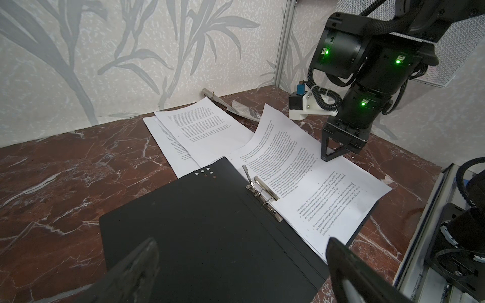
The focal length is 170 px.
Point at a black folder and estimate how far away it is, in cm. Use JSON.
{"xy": [235, 256], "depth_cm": 27.8}
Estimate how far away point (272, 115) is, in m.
0.450
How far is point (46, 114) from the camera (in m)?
0.462
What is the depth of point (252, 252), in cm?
28.3
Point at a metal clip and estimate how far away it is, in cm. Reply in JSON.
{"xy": [258, 193], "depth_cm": 36.2}
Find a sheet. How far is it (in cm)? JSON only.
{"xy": [329, 194], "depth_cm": 38.5}
